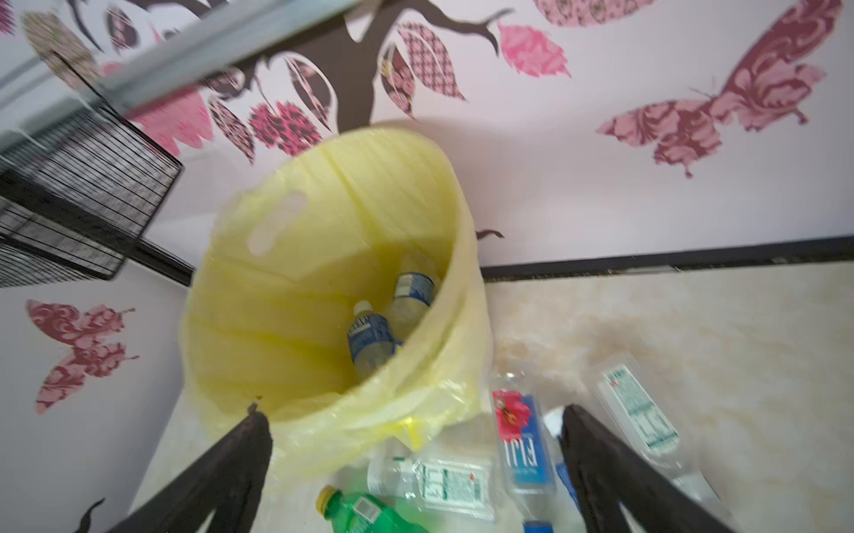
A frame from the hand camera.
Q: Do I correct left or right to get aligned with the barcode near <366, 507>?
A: left
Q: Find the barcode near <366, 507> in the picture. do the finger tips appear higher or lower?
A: higher
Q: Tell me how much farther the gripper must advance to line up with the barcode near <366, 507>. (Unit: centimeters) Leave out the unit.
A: 13.2
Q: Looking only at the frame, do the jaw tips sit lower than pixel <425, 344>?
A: yes
